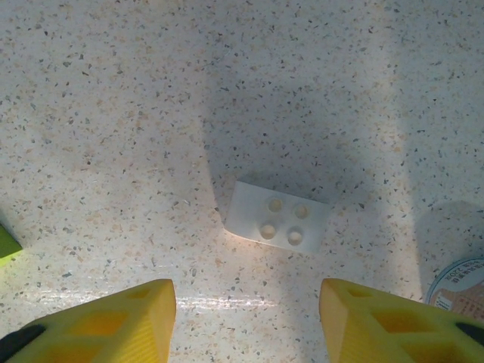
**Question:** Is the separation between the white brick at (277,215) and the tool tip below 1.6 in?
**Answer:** no

